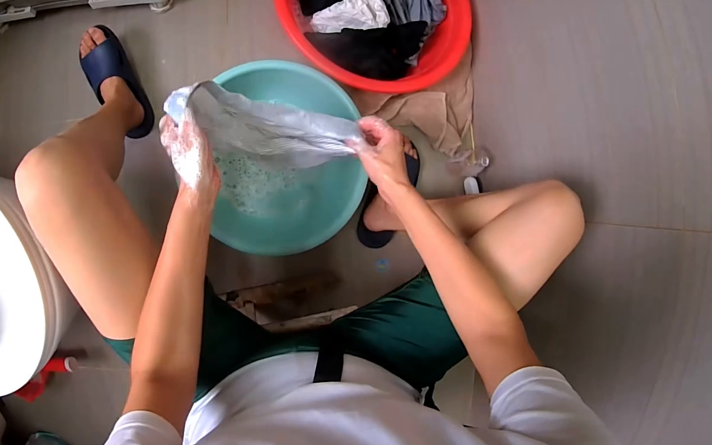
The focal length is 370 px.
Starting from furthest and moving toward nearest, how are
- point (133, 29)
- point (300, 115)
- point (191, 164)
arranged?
1. point (133, 29)
2. point (300, 115)
3. point (191, 164)

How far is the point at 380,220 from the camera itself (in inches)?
32.87

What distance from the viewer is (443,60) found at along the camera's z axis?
2.540 feet

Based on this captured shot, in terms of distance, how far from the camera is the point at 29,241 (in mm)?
315

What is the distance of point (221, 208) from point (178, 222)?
33.2cm

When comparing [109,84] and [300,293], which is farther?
[300,293]

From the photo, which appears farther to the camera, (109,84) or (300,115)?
(109,84)

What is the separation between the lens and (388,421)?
306 mm

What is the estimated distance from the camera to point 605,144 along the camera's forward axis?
21.03 inches

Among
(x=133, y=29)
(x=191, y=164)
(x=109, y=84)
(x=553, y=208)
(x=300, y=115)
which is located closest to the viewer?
(x=191, y=164)

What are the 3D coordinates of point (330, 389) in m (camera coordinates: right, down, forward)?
(-0.023, 0.185, 0.380)

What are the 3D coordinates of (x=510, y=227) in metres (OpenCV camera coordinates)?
(0.209, 0.013, 0.474)

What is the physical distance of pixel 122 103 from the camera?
0.564m

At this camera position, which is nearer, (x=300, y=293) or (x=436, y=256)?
(x=436, y=256)

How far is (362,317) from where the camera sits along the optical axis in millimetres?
551

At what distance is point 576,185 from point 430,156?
0.377 meters

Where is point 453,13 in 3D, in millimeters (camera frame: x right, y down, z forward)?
(248, -485, 764)

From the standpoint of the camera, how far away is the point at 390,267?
90.5 cm

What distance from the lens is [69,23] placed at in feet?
1.956

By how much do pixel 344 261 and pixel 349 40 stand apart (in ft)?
1.578

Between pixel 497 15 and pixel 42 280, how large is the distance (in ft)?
3.258

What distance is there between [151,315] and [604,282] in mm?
738

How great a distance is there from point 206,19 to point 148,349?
717 mm
